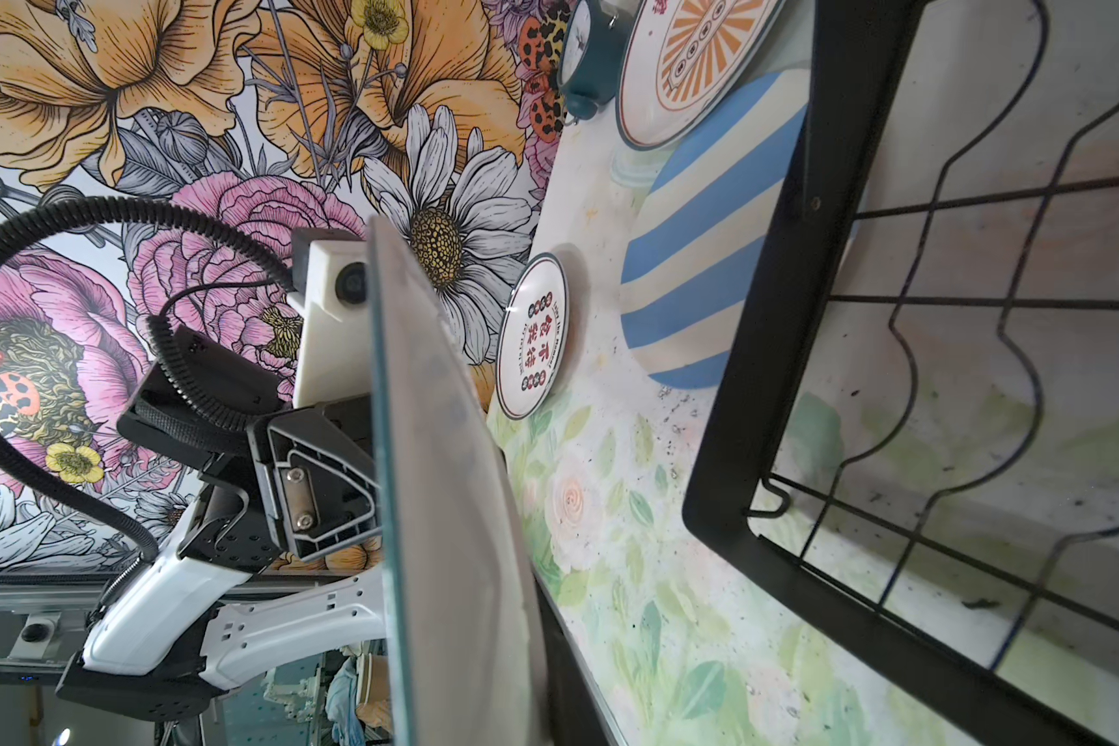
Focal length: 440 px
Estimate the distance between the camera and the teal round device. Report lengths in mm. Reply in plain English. Looks like 434 mm.
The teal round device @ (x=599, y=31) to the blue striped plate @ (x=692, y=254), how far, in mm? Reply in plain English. Estimated: 264 mm.
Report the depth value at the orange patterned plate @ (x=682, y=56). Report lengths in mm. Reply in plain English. Close to 377 mm.
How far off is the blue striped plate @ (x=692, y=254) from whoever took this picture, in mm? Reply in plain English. About 338 mm from the camera.
